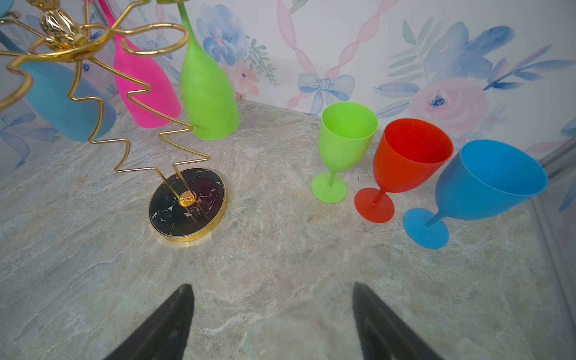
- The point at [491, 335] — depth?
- about 0.283 m
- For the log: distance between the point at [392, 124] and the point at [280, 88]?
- about 0.369 m
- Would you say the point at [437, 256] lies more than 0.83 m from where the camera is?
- no
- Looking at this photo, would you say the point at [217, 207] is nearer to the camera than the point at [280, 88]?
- yes
